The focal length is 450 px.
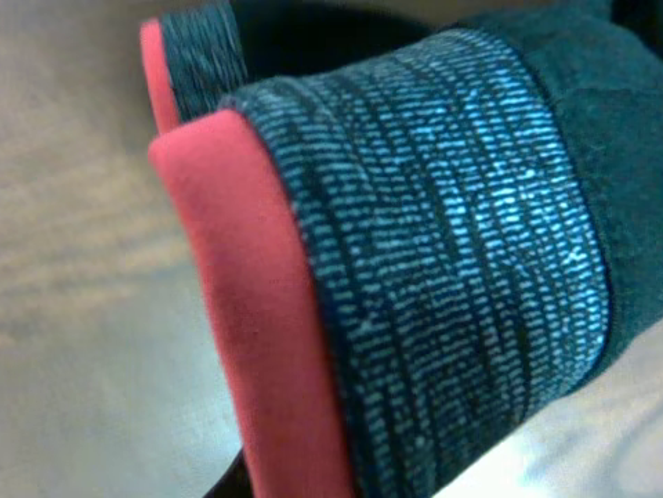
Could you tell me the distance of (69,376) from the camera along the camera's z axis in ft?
0.761

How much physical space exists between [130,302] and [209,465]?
0.335 feet

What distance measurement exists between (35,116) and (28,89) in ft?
0.046

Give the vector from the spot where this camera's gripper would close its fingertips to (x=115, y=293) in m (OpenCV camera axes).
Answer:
(-0.109, -0.010, 0.137)

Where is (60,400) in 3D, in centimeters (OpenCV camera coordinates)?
(-14.7, 8.2, 23.2)

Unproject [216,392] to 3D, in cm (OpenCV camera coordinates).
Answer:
(-6.4, 7.9, 24.5)

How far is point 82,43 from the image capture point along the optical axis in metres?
0.220

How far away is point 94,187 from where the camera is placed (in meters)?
0.226

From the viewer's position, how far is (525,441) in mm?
277

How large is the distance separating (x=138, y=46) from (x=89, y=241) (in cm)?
10.4

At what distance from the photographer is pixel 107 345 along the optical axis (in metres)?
0.234

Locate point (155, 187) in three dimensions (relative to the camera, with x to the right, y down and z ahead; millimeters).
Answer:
(-93, -32, 231)

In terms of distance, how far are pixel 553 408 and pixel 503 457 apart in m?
0.042

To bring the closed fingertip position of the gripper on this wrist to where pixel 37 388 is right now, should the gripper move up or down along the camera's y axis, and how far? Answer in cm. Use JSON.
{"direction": "down", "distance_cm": 4.1}

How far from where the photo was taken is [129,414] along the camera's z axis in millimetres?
239

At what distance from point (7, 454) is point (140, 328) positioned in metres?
0.100

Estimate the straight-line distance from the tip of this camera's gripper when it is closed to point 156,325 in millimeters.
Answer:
167

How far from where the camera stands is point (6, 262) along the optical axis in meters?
0.222

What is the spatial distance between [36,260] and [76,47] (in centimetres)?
11.1

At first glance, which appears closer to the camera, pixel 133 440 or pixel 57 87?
pixel 57 87

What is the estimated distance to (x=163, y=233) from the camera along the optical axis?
23.4 centimetres

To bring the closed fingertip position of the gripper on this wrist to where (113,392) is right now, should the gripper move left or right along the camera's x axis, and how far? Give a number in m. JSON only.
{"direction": "left", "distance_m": 0.112}

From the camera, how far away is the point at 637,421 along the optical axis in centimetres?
28.7
